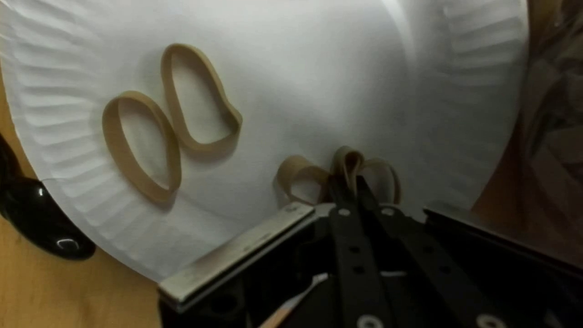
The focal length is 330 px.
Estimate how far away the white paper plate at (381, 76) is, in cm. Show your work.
True span: about 22.3 cm
Edge pixels: (21, 140), (507, 140)
Span in pixels = 507 - 21 = 486 px
Depth = focal length * true span / span in pixels = 330 * 22.3 / 486 = 15.1 cm
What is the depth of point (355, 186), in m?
0.150
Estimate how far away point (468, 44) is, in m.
0.144
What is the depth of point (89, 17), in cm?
14.6
